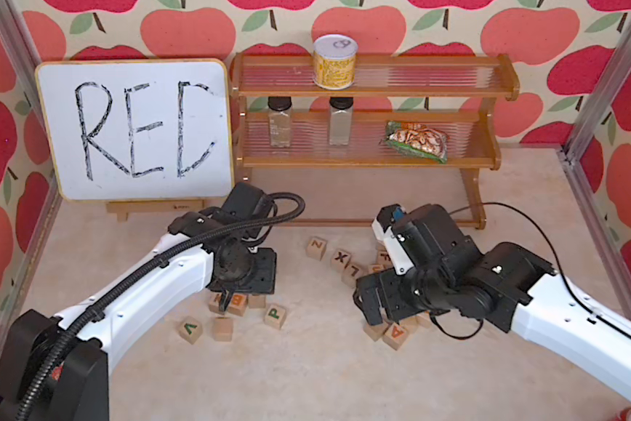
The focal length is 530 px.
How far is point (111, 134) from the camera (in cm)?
101.1
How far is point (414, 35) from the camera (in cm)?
106.2
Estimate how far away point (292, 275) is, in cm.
101.6
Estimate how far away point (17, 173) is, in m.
1.061
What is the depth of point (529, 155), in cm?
122.4
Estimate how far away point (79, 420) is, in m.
0.444
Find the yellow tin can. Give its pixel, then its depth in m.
(335, 58), 0.881 m
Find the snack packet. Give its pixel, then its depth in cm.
(432, 141), 95.3 cm
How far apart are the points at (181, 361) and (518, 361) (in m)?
0.577
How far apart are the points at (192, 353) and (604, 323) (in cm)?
64.6
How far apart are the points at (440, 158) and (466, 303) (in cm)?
43.2
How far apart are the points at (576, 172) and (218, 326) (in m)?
0.898
